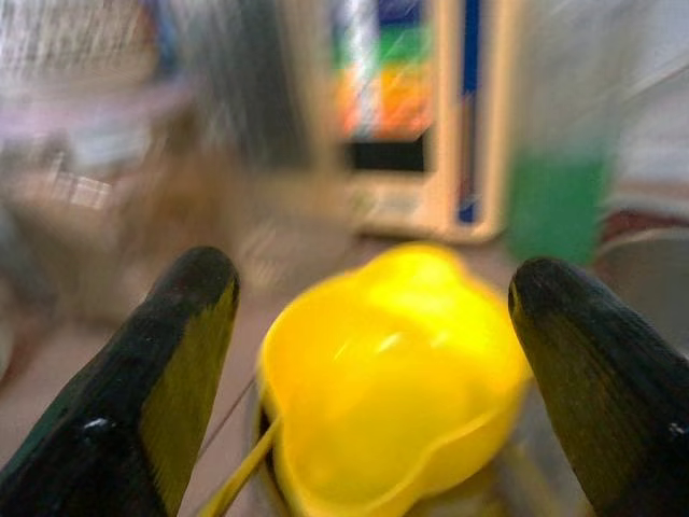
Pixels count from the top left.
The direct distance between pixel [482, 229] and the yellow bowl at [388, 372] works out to 0.14 meters.
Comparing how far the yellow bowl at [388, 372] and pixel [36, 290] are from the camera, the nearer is the yellow bowl at [388, 372].
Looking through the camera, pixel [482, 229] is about 0.30 meters away.
